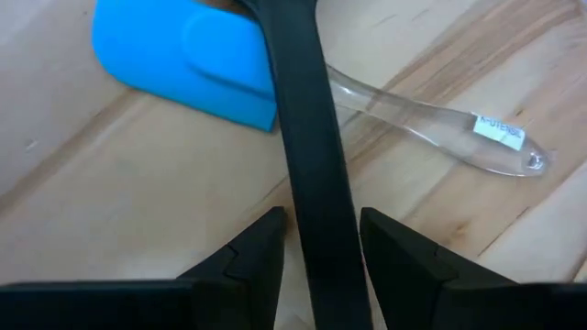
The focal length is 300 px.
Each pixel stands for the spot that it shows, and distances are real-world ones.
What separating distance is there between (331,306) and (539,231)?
0.104 metres

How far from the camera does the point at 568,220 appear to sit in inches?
5.24

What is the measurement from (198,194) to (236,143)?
0.073 ft

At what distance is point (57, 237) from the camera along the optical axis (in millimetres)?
98

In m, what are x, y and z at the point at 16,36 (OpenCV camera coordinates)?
(-0.082, -0.038, 0.086)

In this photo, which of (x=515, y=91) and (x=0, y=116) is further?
(x=515, y=91)

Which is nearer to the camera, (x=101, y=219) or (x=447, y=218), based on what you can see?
(x=101, y=219)

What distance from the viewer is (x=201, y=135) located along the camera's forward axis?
100 millimetres

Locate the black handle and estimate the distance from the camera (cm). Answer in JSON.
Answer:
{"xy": [307, 146], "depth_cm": 9.3}

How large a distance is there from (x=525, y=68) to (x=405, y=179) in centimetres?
6.5

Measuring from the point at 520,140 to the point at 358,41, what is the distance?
0.079 metres

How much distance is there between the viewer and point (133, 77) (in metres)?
0.090

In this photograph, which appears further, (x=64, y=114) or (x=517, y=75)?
(x=517, y=75)

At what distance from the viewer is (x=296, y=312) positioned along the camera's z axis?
117mm

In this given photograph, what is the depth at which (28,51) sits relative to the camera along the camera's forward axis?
0.087 m

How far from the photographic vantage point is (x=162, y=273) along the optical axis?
0.346 ft

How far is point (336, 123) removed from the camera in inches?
3.71

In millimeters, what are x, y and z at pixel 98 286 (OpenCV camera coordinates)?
(-24, 14, 36)
